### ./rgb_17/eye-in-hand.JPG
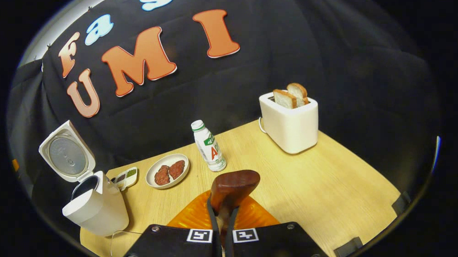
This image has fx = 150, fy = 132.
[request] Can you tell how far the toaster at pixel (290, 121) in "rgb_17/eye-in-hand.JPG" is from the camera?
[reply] 0.350 m
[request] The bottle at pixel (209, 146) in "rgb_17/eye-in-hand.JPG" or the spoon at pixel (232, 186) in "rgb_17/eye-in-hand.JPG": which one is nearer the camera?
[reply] The spoon
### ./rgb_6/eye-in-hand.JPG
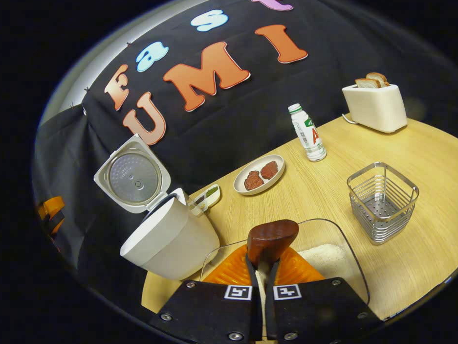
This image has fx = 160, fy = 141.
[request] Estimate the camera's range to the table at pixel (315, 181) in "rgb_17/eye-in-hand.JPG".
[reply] 0.295 m
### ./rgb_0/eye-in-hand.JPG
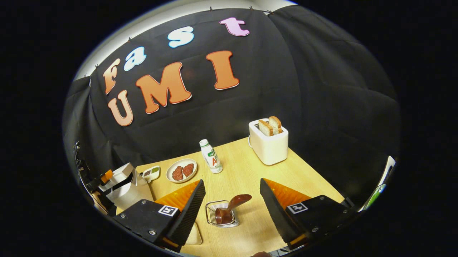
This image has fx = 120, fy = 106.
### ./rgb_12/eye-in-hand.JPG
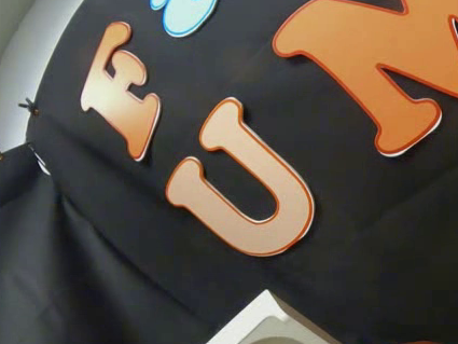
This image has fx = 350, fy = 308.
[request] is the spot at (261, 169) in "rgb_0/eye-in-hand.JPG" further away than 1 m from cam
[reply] No
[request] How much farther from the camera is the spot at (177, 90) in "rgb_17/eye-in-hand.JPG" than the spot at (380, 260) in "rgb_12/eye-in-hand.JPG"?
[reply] 0.089 m
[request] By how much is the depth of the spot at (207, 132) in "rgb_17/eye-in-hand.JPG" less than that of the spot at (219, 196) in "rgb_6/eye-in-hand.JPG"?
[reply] 0.192 m
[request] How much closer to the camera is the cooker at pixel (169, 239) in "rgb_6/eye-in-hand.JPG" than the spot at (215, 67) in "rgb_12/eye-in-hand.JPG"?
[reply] 0.354 m
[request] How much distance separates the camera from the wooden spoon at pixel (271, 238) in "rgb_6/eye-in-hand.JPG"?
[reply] 0.077 m
